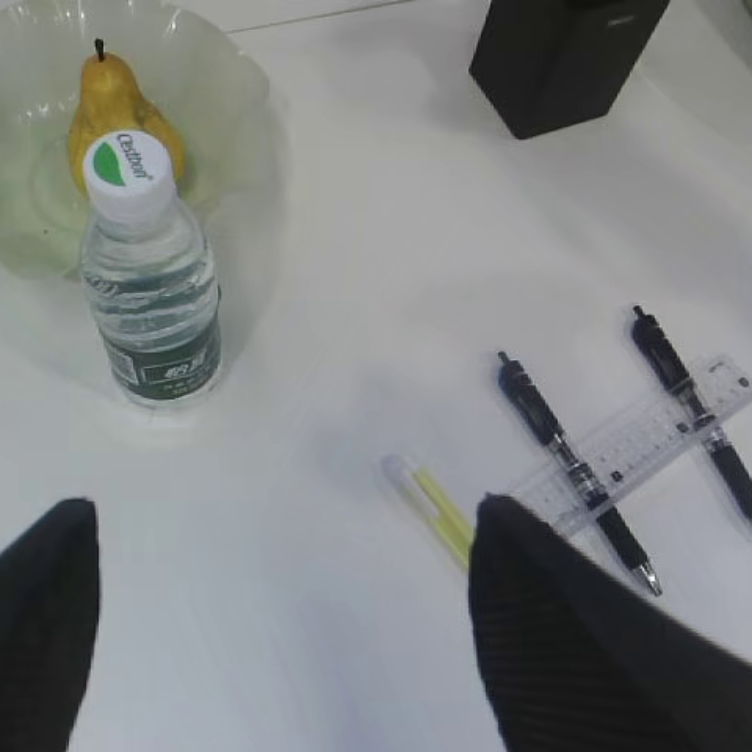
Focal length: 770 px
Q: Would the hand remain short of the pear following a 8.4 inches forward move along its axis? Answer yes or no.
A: Yes
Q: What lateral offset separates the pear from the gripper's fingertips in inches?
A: Left by 3.6 inches
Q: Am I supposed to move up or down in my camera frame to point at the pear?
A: Up
